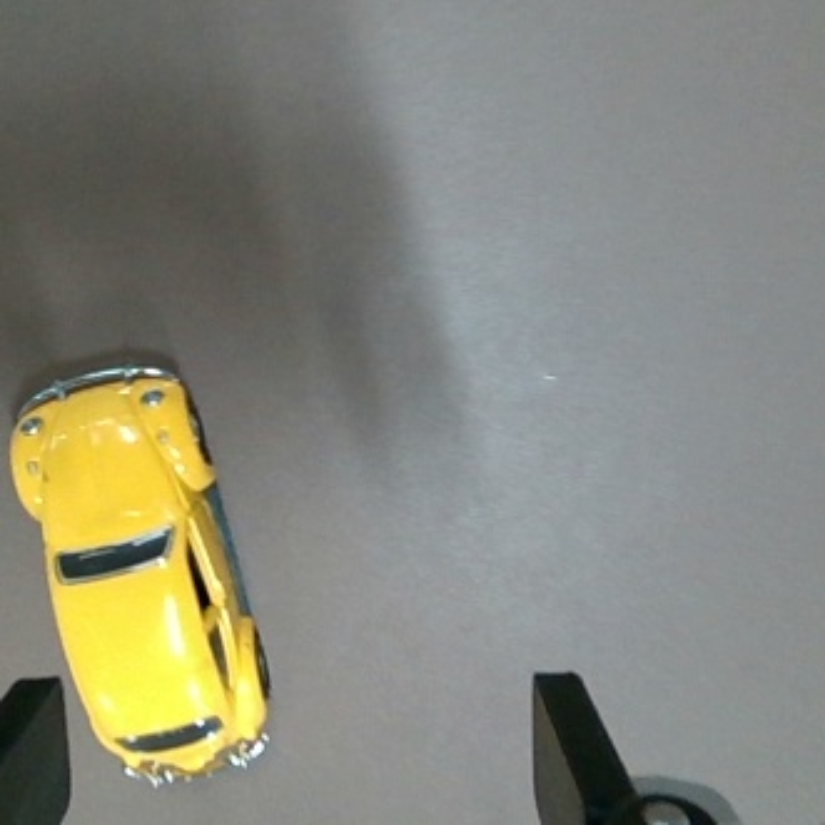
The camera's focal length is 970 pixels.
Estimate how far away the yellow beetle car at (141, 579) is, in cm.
25.0
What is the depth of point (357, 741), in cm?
27.1
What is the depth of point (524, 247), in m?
0.252
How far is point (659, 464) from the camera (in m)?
0.262
